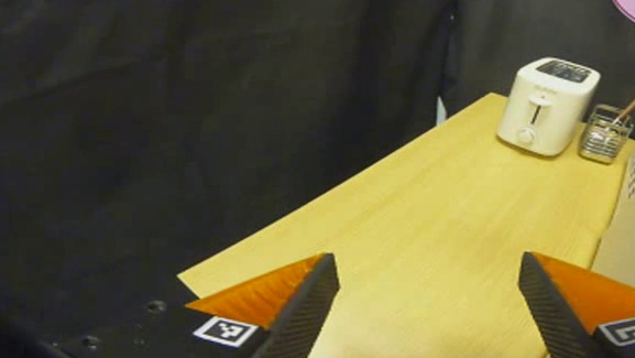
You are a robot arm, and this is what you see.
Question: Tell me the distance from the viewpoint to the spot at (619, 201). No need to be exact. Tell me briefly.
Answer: Depth: 349 mm.

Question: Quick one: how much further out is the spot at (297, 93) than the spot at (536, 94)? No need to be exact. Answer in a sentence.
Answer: The spot at (297, 93) is 144 mm farther back.

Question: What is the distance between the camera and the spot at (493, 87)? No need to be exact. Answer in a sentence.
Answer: The spot at (493, 87) sits about 700 mm away.

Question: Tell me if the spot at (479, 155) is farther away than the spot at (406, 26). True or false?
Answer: false

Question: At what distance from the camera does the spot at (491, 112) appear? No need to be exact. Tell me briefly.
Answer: Estimated at 623 mm.

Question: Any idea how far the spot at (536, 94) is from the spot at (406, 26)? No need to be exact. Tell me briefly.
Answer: About 334 mm, straight-line.

